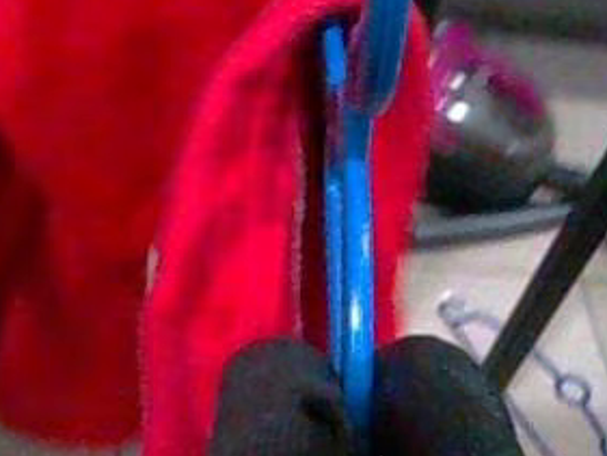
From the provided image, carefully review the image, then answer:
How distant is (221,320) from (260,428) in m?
0.053

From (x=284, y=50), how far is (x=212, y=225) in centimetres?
2.6

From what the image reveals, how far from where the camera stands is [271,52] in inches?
4.92

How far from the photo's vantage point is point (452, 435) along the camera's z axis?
0.074m

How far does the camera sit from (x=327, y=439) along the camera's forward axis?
73 mm

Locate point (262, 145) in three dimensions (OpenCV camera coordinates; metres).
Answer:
(-0.006, -0.011, 0.126)

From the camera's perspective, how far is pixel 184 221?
125 mm

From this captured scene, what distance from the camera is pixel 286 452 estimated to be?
69mm

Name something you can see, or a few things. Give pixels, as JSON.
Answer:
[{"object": "loose hanger", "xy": [551, 413]}, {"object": "blue hanger", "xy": [372, 59]}]

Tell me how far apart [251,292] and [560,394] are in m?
0.904

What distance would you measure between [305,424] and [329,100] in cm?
6.4

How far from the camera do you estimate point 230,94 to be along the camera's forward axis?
125 millimetres

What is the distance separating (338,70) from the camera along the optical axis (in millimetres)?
123

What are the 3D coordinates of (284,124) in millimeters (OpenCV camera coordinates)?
(-3, -15, 127)

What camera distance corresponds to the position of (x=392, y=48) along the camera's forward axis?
0.099 metres
